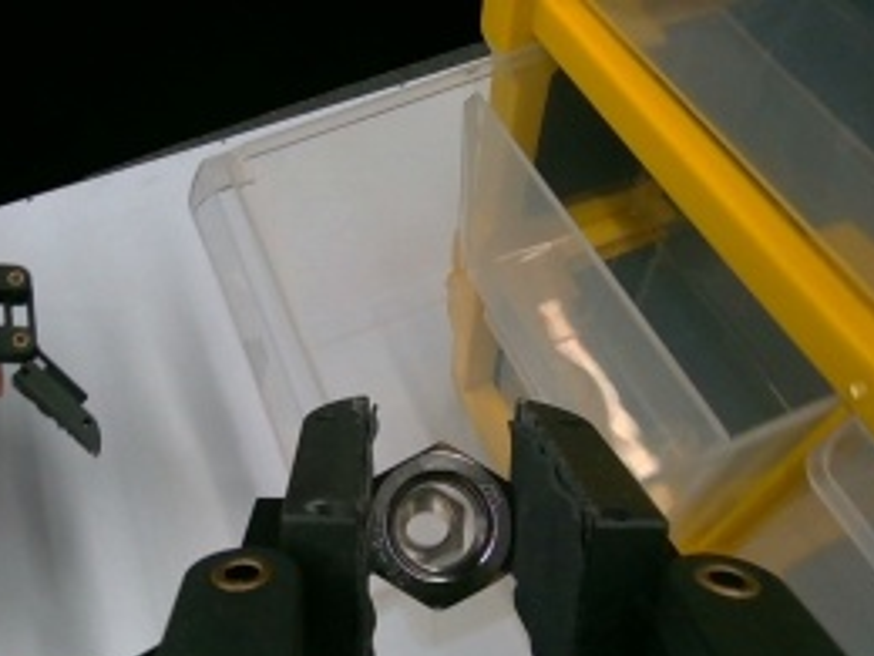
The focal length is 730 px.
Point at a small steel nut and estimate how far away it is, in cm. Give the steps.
Pixel: (442, 519)
Edge pixels: (440, 445), (440, 607)
Apparent size = 607 - 445 = 162 px
Actual size ≈ 2.0 cm
Depth = focal length × actual size / apparent size = 730 × 2.0 / 162 = 9.0 cm
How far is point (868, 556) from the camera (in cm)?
13.1
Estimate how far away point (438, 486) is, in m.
0.095
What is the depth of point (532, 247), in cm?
18.9
